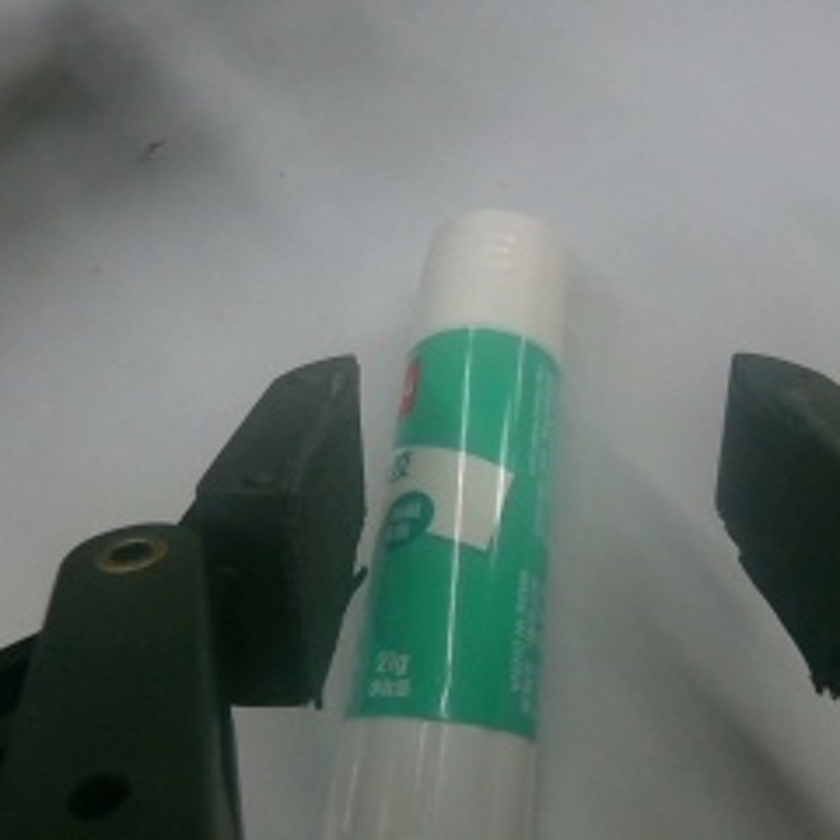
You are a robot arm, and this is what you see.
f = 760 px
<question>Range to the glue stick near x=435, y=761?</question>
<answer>Maybe 8.7 cm.</answer>
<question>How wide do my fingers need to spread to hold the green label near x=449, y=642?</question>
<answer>About 2.2 cm.</answer>
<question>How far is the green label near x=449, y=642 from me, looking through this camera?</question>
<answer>9.3 cm, roughly.</answer>
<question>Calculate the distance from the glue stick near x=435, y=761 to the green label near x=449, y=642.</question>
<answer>1.3 cm or so.</answer>
